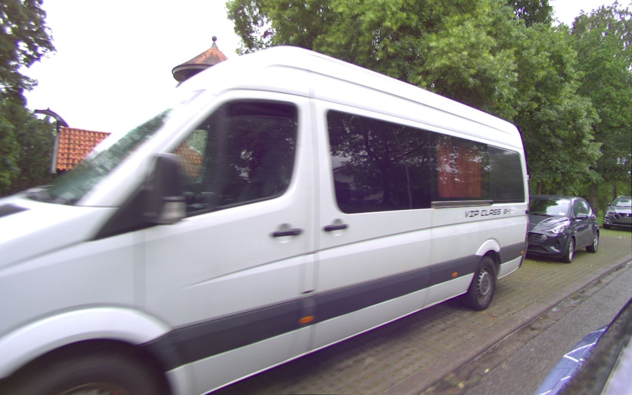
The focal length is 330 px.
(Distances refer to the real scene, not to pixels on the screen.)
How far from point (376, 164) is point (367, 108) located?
48cm

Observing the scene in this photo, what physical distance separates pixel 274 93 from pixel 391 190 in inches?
52.0

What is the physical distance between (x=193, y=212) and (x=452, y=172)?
10.1 feet

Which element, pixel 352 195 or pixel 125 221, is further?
pixel 352 195

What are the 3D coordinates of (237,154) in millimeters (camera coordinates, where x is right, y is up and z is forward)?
(-455, 229, 1997)

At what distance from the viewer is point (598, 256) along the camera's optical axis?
8025 mm

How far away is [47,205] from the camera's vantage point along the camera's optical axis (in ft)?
5.51

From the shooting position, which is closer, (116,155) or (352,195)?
(352,195)

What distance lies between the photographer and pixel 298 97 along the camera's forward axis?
235 centimetres

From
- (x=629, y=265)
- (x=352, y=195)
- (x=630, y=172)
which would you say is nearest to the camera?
(x=352, y=195)

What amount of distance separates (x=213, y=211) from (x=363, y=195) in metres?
1.24

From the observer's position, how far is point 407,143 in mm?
2927

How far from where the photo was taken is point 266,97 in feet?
7.03

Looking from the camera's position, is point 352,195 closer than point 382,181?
Yes

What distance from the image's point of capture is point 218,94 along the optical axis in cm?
197

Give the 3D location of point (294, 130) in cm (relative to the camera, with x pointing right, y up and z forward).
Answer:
(-12, 42, 224)

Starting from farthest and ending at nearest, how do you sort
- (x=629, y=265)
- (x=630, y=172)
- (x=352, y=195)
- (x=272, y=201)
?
(x=630, y=172) > (x=629, y=265) > (x=352, y=195) > (x=272, y=201)

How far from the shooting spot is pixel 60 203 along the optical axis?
1584mm

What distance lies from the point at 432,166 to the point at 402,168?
470 mm

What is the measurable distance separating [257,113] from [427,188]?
189 cm

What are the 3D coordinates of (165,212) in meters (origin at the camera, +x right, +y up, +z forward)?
(-0.69, -0.09, 1.55)

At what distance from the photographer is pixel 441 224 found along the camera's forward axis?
344 centimetres

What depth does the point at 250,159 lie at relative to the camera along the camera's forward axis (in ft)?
6.95
